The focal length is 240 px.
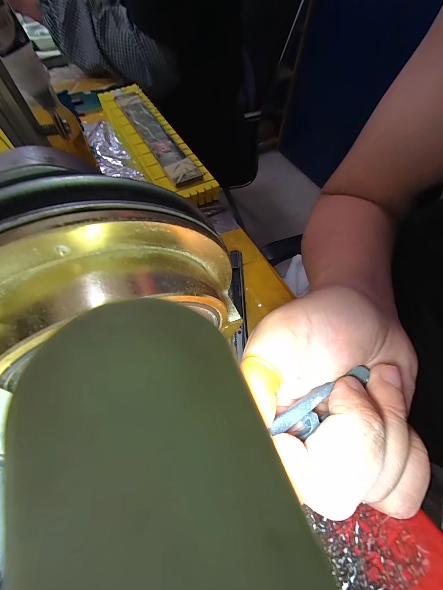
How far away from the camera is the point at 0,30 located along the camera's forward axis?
20.5 centimetres

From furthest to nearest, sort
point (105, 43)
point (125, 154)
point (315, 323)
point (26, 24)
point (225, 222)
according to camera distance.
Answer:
point (26, 24) > point (105, 43) > point (125, 154) > point (225, 222) > point (315, 323)

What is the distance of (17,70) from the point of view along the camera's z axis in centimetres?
22.4

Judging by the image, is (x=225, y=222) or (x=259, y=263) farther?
(x=225, y=222)

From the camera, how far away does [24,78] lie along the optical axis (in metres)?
0.230

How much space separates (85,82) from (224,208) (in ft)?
1.591

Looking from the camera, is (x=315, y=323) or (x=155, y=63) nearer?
(x=315, y=323)

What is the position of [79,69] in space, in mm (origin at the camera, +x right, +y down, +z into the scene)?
(-311, -497, 537)

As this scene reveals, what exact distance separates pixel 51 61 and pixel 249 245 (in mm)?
705

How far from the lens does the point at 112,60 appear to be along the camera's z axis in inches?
20.25

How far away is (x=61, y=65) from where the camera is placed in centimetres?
56.3

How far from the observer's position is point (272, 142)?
5.130 ft

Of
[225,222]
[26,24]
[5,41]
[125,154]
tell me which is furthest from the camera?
[26,24]

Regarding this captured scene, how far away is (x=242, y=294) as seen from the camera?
27.9 centimetres

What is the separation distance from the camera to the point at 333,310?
0.112 metres

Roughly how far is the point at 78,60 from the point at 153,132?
320 millimetres

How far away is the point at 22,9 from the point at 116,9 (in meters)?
0.187

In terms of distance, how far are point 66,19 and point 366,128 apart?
0.605 metres

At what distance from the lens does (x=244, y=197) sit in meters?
1.487

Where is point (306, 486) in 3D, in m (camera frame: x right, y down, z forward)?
(0.031, 0.069, 0.087)

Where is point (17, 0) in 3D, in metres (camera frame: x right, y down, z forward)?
(-0.393, -0.570, 0.473)

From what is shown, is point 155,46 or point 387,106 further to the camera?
point 155,46

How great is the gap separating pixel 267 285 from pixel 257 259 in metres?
0.043
